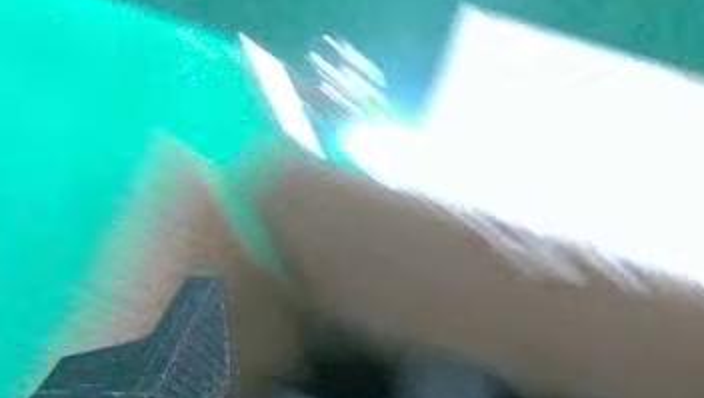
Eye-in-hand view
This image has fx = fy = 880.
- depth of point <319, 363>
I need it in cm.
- Around 41.3 cm
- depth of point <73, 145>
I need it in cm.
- Around 52.4 cm
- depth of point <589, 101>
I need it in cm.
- Around 52.0 cm
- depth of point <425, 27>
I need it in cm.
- Around 55.2 cm
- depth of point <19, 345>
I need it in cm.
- Around 48.9 cm
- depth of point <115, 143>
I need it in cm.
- Around 52.0 cm
